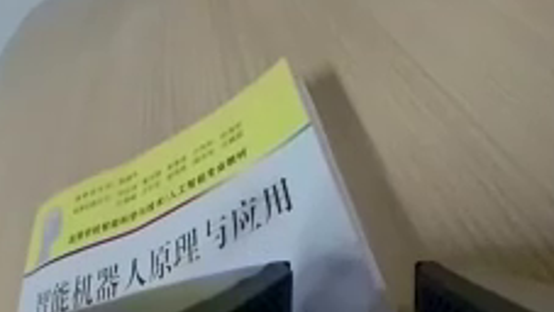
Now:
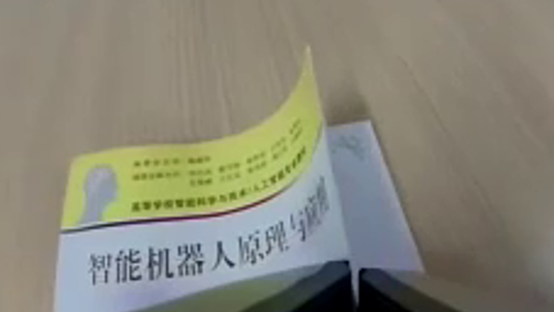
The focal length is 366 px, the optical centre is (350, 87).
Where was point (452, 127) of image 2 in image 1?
[423, 57]
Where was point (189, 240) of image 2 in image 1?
[109, 261]
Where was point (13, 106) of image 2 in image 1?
[16, 180]
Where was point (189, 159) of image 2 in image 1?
[119, 180]
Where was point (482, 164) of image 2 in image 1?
[469, 89]
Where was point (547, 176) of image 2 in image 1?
out of view
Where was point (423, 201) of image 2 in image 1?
[384, 160]
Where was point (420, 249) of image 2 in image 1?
[382, 228]
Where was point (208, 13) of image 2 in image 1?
[167, 41]
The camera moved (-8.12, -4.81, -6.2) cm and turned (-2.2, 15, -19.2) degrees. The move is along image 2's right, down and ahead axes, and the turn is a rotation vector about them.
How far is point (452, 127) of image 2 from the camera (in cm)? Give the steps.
Same point in image 1: (423, 57)
Lens distortion: small
Corrected for the turn = (423, 57) rotated by (2.2, -15, 19.2) degrees = (336, 53)
Disparity in x = 336 - 452 = -116 px
Pixels from centre = 336 - 350 = -14 px
Depth = (focal length * move right - pixels from centre * move ahead) / disparity = (366 * (-8.12) - (-14) * (-6.2)) / (-116) = (-2971.92 - 86.8) / (-116) = -3058.72 / (-116) = 26.4 cm
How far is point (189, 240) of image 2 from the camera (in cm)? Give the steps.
Same point in image 1: (109, 261)
Lens distortion: too large to triangulate
Depth ≈ 17.0 cm
